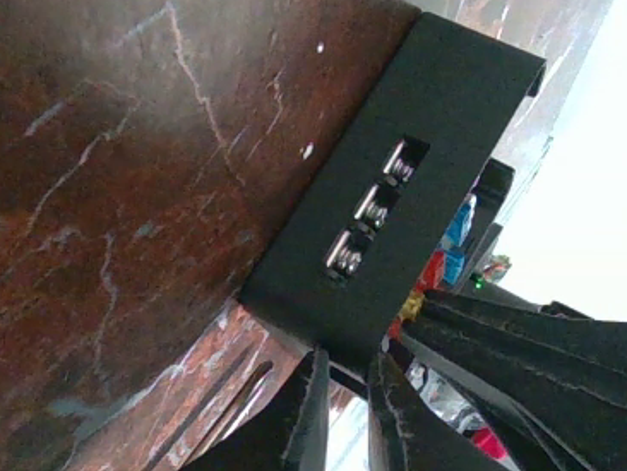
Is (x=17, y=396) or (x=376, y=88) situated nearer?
(x=17, y=396)

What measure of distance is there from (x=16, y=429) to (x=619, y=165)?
0.729 metres

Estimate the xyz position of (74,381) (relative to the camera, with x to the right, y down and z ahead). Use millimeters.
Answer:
(-37, 23, 106)

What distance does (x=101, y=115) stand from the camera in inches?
3.28

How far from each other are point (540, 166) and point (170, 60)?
2.377ft

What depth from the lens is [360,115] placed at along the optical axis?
0.517ft

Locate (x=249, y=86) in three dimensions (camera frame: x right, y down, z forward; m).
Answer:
(-0.010, -0.024, 0.110)

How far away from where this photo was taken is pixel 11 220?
7.8cm

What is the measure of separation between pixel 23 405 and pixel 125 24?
5.5 centimetres

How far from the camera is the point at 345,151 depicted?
15.5 cm

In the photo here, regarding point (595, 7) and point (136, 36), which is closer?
point (136, 36)

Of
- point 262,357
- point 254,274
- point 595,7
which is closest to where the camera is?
point 254,274

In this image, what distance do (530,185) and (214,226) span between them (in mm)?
708

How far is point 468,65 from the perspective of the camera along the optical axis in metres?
0.156

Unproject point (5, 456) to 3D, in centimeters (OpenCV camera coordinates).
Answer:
(-4.5, 3.2, 9.8)

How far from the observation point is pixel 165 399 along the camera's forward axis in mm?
140

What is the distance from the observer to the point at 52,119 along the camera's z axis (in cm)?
7.6

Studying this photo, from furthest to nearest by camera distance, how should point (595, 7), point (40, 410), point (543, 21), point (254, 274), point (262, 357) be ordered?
point (595, 7)
point (543, 21)
point (262, 357)
point (254, 274)
point (40, 410)

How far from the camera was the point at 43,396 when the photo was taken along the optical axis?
0.328ft

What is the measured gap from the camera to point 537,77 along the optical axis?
15.6 centimetres

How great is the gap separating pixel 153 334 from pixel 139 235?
1.03 inches

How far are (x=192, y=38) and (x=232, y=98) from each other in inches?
0.67

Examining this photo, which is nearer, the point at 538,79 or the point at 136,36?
the point at 136,36
